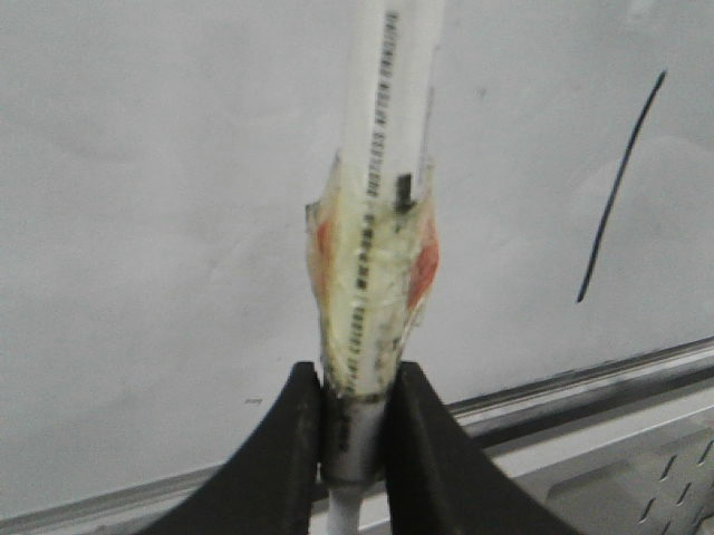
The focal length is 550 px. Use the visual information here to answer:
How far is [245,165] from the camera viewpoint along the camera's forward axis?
145mm

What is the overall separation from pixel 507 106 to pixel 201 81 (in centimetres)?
9.3

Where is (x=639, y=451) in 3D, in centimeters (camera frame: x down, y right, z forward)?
(11.6, 15.8, 31.1)

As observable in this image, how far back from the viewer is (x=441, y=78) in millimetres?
158

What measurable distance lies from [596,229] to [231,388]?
149 millimetres

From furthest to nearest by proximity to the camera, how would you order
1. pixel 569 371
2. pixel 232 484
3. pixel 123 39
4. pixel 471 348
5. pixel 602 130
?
pixel 569 371, pixel 471 348, pixel 602 130, pixel 123 39, pixel 232 484

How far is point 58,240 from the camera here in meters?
0.134

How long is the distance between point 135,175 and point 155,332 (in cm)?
4.7

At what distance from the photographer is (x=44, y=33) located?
0.115m

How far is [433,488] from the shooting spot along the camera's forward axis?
0.233 feet

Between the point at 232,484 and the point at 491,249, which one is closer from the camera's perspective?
the point at 232,484

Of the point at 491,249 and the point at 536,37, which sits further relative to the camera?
the point at 491,249

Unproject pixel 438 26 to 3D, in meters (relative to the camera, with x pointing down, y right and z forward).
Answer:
(-0.055, 0.020, 0.140)

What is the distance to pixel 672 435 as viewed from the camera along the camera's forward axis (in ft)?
1.048

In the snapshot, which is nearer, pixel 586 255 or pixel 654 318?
pixel 586 255

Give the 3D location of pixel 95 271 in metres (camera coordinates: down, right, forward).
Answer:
(0.007, -0.067, 0.141)

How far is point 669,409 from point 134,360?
0.980ft

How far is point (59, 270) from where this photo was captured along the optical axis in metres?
0.137

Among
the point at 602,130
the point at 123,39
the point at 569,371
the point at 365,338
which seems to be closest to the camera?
the point at 365,338

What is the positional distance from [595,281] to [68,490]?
205 mm

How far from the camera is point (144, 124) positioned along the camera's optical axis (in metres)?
0.130

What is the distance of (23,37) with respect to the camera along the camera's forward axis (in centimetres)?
11.4
